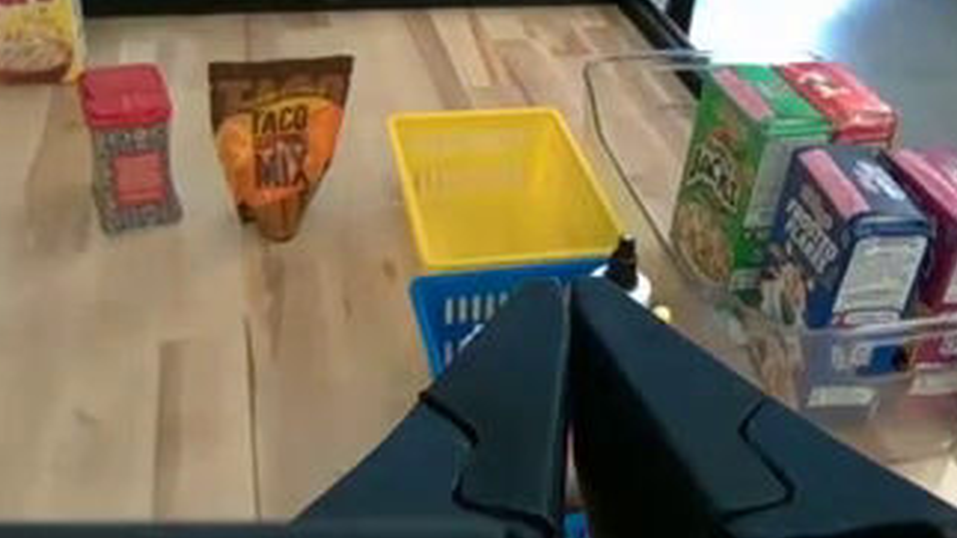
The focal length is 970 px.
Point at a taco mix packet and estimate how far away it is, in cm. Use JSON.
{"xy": [277, 99], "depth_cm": 54.6}
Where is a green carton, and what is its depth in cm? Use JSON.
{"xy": [759, 123], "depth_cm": 49.6}
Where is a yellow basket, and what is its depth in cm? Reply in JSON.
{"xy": [503, 194], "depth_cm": 63.2}
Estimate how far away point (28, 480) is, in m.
0.43
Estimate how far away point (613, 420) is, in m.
0.09
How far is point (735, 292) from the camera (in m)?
0.53
